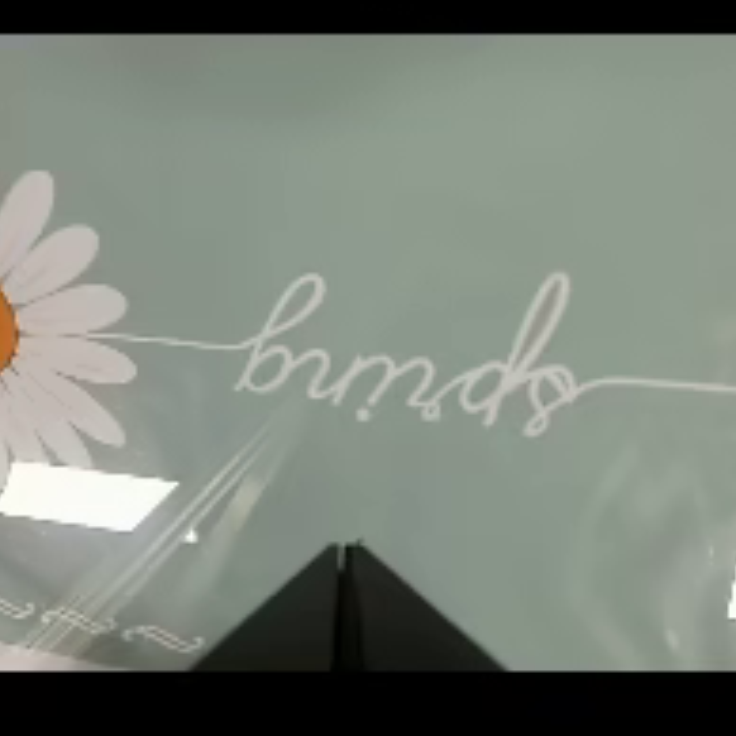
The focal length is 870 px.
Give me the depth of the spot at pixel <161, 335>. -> 26.6 centimetres
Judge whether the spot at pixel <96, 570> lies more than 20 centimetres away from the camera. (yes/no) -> yes
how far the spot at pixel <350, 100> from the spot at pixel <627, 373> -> 10.0 centimetres
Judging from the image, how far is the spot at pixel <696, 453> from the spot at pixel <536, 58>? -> 10.8 centimetres
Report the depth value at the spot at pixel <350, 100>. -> 22.4 centimetres
